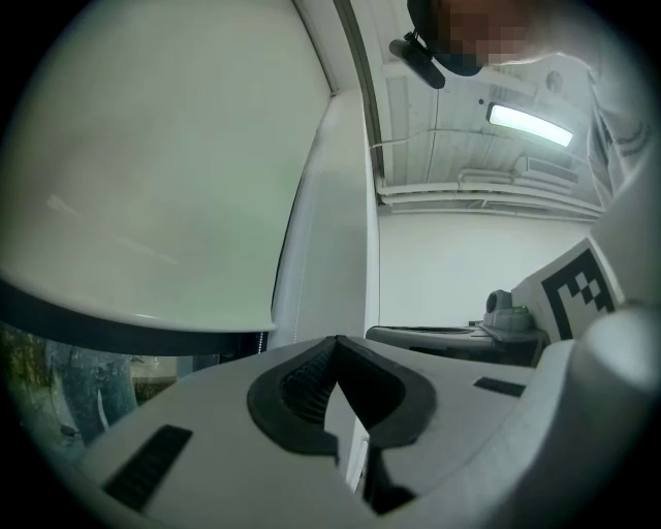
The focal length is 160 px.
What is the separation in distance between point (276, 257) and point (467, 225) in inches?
90.24

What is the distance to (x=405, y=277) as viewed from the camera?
1.681 metres

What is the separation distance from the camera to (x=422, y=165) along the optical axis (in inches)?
59.07

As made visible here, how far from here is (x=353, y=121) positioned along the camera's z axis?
0.535 metres

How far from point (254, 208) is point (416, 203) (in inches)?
79.92

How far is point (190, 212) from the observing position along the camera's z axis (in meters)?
0.164

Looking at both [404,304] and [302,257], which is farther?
[404,304]

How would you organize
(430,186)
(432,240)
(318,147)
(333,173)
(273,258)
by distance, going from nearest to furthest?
(273,258), (333,173), (318,147), (430,186), (432,240)

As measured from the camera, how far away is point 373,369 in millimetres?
70

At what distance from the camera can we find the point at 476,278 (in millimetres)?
1396

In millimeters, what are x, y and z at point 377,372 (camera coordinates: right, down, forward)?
(23, 56, 68)

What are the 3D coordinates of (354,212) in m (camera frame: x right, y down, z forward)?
(0.056, -0.125, 0.374)

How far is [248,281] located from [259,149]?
28.1 cm

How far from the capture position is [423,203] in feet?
5.689

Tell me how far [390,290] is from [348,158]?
1.525 metres

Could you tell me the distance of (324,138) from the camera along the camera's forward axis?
0.541 meters

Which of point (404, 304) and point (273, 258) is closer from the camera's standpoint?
point (273, 258)
